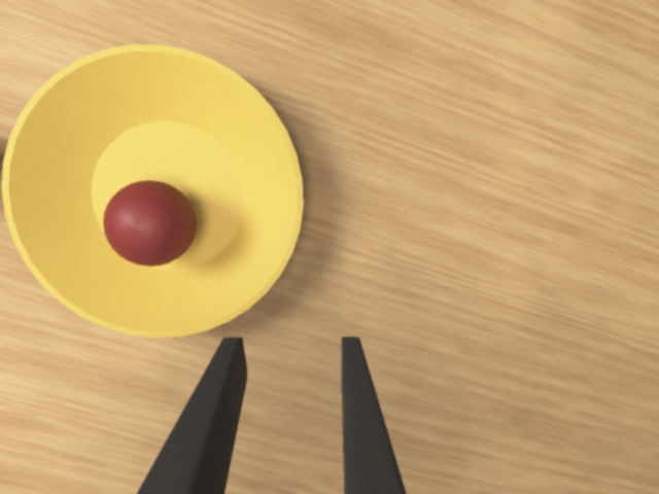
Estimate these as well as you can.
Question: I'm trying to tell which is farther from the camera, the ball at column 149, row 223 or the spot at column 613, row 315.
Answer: the spot at column 613, row 315

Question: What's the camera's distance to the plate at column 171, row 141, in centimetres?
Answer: 22.5 centimetres

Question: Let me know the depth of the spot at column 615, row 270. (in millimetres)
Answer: 262 millimetres

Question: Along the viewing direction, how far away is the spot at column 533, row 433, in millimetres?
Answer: 271 millimetres

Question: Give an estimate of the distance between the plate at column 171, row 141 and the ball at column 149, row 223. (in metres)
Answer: 0.059 metres

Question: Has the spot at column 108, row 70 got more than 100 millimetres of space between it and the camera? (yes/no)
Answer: yes

